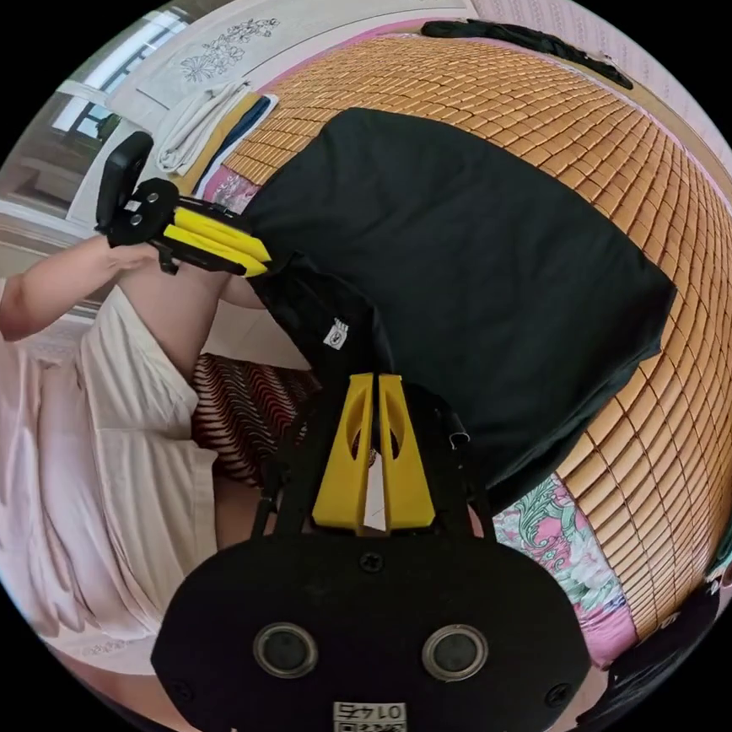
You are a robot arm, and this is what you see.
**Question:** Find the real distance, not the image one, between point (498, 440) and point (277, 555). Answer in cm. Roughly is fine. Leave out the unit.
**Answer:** 16

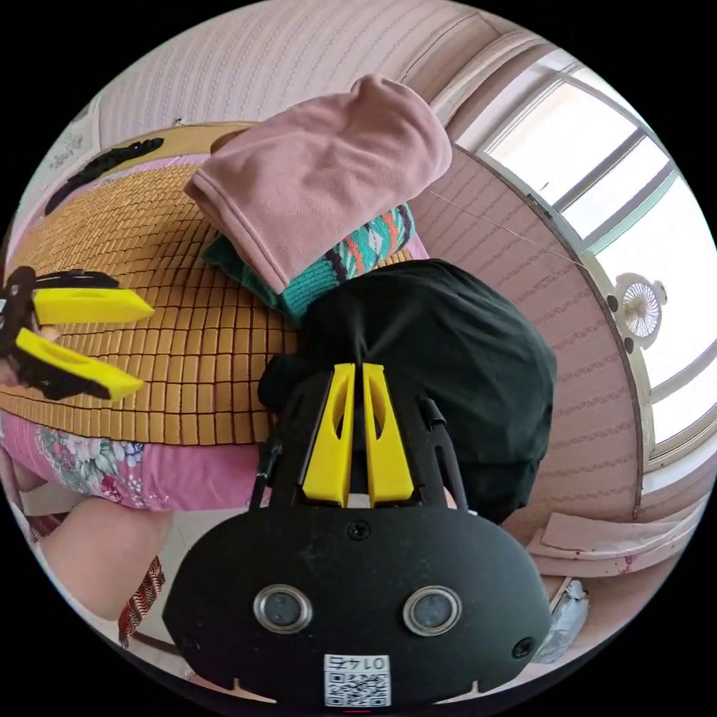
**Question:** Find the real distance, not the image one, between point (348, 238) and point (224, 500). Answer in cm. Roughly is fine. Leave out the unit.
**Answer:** 41

